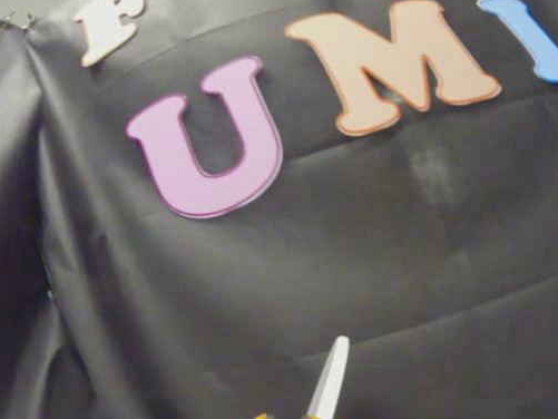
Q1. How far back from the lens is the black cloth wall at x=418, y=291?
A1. 530 mm

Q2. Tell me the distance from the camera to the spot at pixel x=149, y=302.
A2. 607 mm

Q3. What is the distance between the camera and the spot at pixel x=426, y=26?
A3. 685 mm

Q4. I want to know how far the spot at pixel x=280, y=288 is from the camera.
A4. 576 mm

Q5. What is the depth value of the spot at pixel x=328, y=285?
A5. 562 mm

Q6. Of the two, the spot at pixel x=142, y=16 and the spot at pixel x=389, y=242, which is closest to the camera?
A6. The spot at pixel x=389, y=242

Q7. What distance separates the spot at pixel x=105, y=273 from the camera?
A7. 615 mm

